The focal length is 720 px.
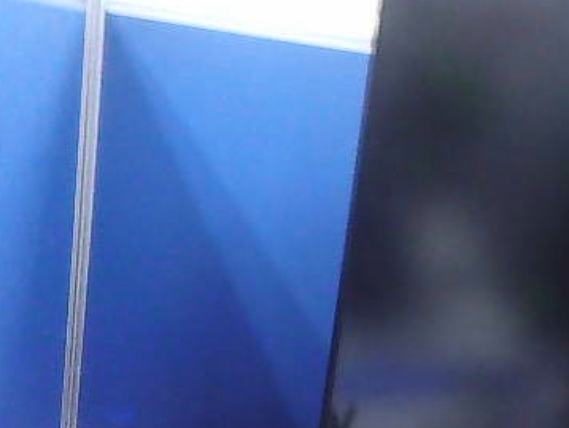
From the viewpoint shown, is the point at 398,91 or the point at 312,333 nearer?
the point at 398,91

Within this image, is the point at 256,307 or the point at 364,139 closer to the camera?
the point at 364,139

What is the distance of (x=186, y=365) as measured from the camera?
726 millimetres

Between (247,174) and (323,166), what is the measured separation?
0.235 ft

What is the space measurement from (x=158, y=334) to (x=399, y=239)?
314 mm

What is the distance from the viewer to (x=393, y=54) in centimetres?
46.6

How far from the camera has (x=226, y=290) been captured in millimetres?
708

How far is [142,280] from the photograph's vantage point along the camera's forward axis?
0.706m

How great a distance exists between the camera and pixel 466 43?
1.525 feet

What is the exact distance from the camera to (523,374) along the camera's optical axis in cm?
52.6

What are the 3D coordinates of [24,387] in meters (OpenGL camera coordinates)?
(-0.210, -0.141, -0.622)

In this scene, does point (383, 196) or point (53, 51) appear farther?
point (53, 51)

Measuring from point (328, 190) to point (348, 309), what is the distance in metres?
0.196

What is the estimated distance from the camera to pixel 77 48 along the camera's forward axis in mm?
635

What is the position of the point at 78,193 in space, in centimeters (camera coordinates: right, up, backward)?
(-18.4, 1.9, -68.2)

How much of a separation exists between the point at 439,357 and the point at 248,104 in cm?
29.1

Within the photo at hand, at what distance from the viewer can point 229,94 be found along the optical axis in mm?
665

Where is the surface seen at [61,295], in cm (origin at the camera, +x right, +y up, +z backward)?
(-19.8, -7.3, -68.0)

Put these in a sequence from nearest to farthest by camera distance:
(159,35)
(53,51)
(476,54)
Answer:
(476,54) < (53,51) < (159,35)

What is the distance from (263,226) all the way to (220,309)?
3.65 inches

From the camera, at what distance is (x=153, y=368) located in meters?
0.726

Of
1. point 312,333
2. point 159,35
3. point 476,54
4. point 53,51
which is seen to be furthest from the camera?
point 312,333

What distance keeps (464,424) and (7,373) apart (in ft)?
1.142
